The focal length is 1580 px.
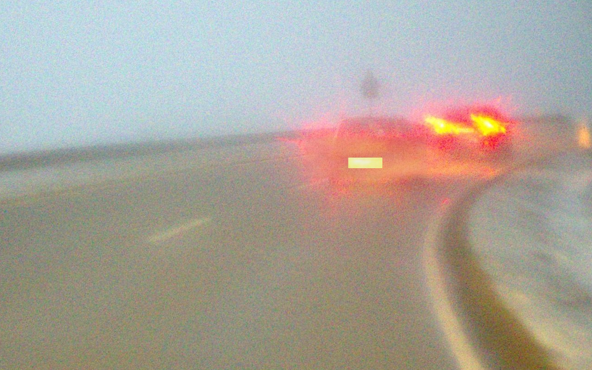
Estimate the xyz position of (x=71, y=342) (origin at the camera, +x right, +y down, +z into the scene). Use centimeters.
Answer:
(-148, 103, 1042)

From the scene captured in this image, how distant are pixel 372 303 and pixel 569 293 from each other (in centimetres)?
209

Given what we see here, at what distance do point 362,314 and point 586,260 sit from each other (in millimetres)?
7154

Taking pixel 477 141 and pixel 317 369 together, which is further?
pixel 477 141

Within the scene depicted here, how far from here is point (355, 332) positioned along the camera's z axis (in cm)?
1133

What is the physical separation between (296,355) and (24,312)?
259cm

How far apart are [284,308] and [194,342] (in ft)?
5.48

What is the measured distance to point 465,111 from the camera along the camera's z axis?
42.3m

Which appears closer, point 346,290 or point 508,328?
point 508,328

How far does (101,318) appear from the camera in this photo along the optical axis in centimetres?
1203

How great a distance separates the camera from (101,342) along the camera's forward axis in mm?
10503

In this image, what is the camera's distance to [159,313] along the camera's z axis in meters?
12.1

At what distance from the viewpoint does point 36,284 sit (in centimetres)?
1393

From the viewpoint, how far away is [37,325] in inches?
448

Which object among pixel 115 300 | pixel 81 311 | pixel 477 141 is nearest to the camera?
pixel 81 311

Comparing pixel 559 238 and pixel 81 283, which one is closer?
pixel 81 283

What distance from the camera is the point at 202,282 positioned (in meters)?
14.5

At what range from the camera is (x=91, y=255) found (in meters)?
16.6

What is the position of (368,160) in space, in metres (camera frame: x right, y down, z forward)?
(1.36, -0.47, 29.90)

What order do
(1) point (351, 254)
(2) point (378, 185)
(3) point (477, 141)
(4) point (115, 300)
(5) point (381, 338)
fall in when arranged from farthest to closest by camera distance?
(3) point (477, 141), (2) point (378, 185), (1) point (351, 254), (4) point (115, 300), (5) point (381, 338)

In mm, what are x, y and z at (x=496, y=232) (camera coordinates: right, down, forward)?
(2518, 600, 20006)

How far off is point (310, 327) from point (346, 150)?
18.7m

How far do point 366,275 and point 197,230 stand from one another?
5.40 metres
